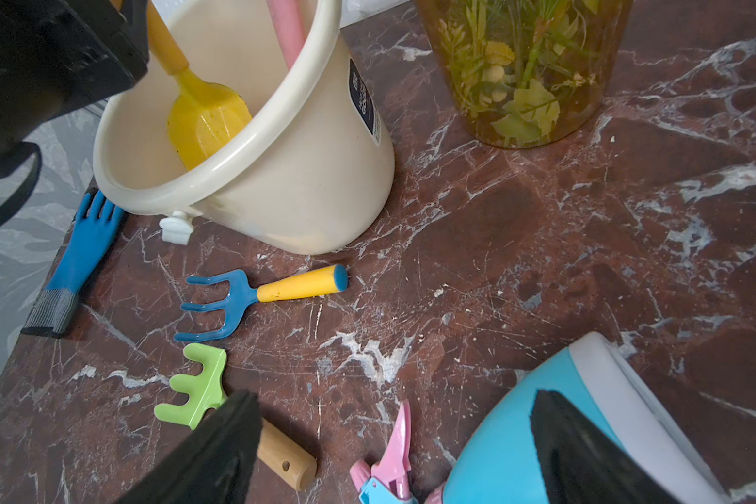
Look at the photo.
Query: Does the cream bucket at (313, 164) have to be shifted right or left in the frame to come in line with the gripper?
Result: Right.
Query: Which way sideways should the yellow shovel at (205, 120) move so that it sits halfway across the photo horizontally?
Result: Right.
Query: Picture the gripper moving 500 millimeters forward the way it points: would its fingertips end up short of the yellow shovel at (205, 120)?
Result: No.
